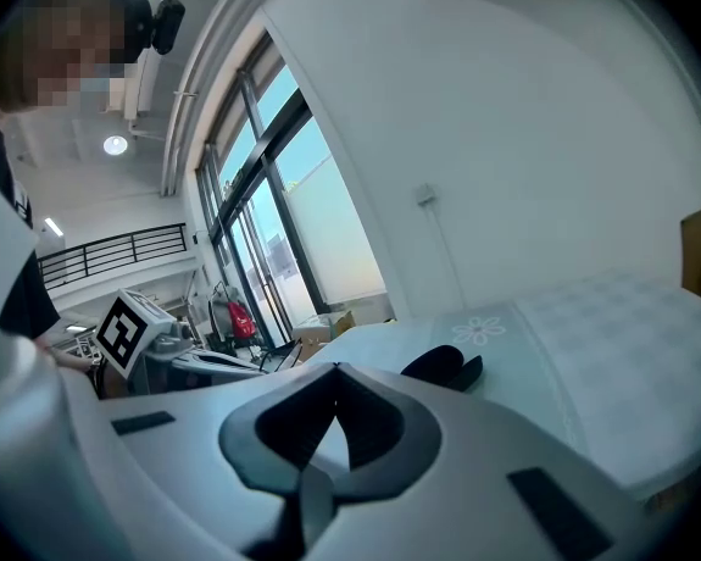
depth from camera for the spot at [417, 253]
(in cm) 88.8 cm
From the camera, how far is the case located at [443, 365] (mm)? 358 mm
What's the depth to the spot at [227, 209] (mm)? 2299 mm
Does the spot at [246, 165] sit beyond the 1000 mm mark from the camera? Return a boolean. true
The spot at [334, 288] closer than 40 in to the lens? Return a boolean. false
